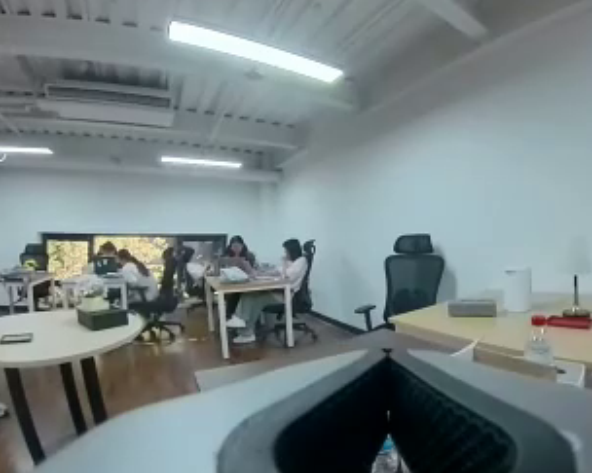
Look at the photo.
3D distance between the point at (168, 355) and the point at (349, 211) = 2.46 meters
depth to the point at (203, 234) = 4.98 meters
distance from camera to the point at (495, 166) = 1.64 meters
sensor-to-point at (320, 141) distance = 3.81 meters
the point at (259, 193) depth from viewpoint = 5.36 meters
extra depth of the point at (168, 355) over the point at (199, 380) = 2.17 meters
the point at (349, 211) camera depth = 3.27 meters
